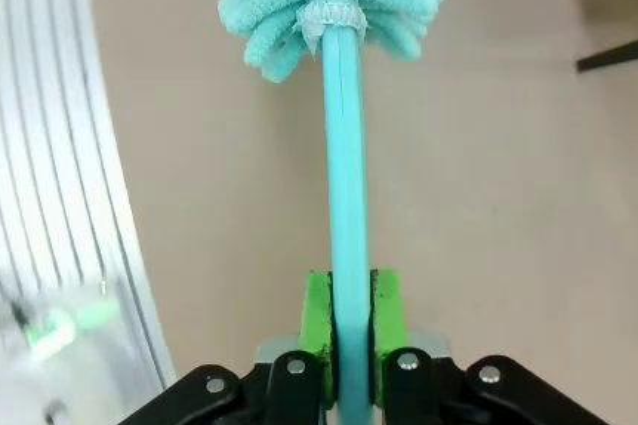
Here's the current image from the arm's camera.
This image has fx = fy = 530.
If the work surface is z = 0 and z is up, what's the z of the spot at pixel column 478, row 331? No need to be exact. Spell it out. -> zero centimetres
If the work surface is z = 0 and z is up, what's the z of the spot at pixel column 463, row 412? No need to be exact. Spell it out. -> thirty-three centimetres
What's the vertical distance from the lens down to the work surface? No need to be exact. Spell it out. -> forty-two centimetres
